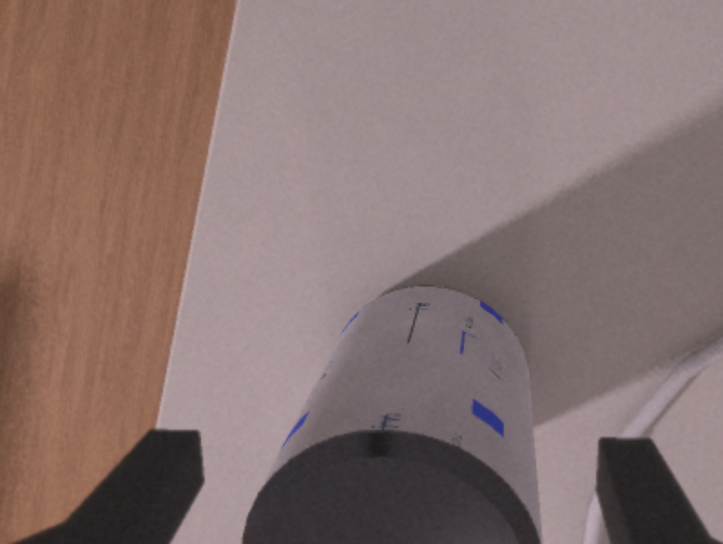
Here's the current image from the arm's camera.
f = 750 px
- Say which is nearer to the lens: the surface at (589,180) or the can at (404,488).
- Should be the can at (404,488).
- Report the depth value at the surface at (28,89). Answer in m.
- Maybe 1.054 m.
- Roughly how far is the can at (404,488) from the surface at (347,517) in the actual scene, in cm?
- It comes to 1.6 cm.
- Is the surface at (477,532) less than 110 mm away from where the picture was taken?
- nope
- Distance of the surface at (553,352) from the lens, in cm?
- Close to 27.6 cm.
